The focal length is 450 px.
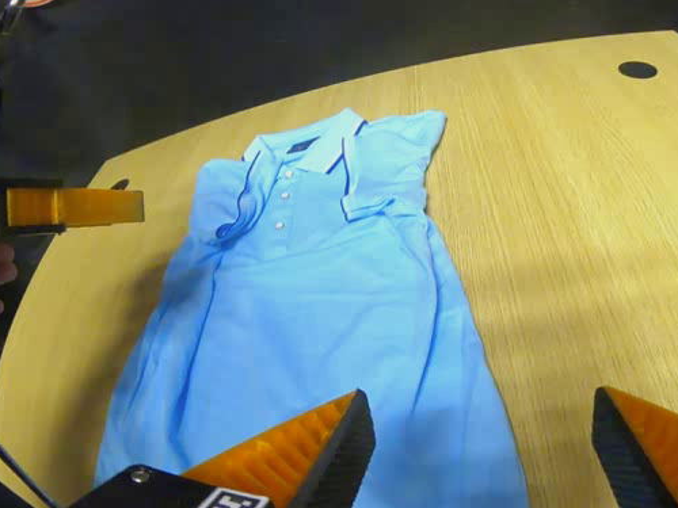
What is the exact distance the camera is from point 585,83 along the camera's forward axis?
0.415 meters

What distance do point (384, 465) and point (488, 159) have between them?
1.032ft

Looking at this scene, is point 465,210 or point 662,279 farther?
point 465,210

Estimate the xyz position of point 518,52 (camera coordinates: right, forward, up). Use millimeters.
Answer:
(239, 515, 327)

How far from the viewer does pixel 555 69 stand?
0.456 metres

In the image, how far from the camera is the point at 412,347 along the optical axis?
275 millimetres

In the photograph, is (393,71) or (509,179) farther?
(393,71)

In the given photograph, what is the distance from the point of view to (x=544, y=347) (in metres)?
0.245

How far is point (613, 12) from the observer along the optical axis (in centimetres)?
43.3

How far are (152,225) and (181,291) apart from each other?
19.0 cm

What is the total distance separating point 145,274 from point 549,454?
43.8cm

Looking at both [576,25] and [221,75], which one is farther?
[221,75]

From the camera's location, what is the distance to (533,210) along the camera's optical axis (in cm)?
32.1

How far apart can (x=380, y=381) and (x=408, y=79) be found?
47.6cm

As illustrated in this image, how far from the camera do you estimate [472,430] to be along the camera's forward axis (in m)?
0.225

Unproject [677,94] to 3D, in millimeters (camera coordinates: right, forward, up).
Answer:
(368, 345, 205)

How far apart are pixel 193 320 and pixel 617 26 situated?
0.688 metres

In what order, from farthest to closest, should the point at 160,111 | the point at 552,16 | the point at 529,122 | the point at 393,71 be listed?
the point at 160,111 → the point at 393,71 → the point at 552,16 → the point at 529,122

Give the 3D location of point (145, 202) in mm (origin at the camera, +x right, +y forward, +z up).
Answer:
(-290, 591, 75)

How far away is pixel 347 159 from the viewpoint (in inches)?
17.88

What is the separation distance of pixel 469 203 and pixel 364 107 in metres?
0.268

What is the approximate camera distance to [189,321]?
0.363 m

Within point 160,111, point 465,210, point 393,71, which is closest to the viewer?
point 465,210
